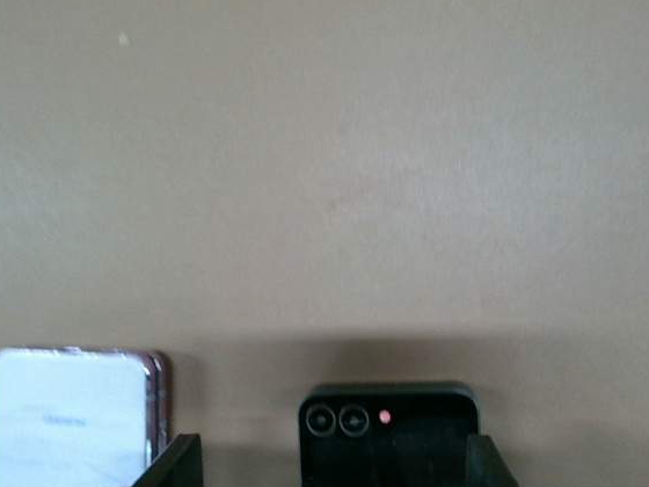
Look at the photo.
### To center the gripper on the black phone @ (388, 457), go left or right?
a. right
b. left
a.

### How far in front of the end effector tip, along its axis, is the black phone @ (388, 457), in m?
0.005m.

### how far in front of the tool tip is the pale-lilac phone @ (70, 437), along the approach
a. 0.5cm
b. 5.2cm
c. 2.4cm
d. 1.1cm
c.

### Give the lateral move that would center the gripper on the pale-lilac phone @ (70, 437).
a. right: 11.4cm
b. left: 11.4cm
b.

